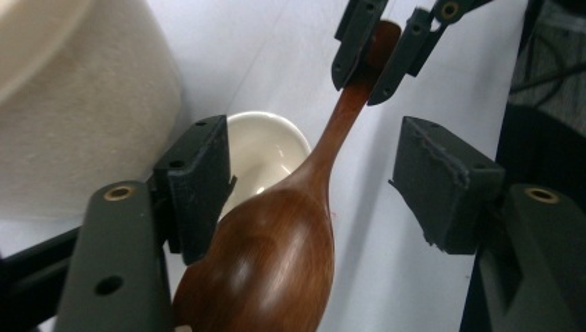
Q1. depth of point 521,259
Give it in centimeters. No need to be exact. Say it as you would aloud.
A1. Six centimetres

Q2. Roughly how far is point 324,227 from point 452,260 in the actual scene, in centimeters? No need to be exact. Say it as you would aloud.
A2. Fourteen centimetres

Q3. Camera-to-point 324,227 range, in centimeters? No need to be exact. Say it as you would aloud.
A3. Ten centimetres

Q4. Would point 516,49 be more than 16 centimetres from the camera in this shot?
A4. Yes

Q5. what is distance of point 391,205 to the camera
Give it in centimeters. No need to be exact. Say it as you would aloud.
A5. Twenty-one centimetres

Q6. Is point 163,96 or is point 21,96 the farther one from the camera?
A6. Point 163,96

